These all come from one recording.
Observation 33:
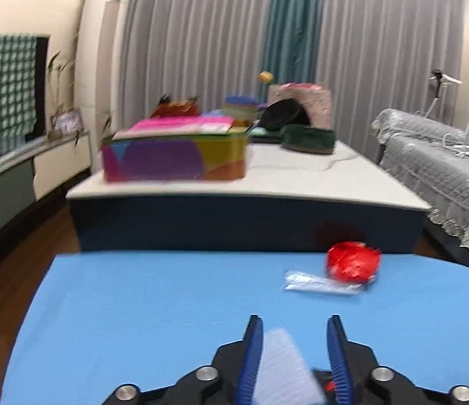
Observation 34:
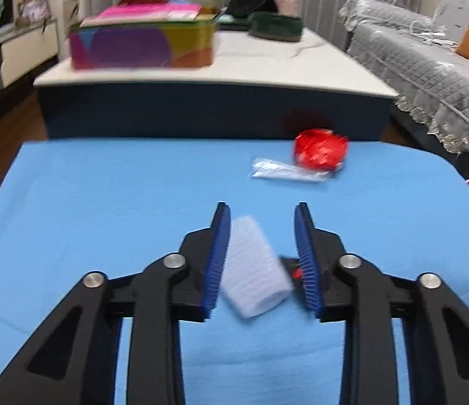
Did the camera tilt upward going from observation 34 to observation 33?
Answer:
yes
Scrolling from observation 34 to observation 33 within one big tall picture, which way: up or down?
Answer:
up
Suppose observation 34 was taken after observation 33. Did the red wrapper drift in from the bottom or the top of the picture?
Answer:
the bottom
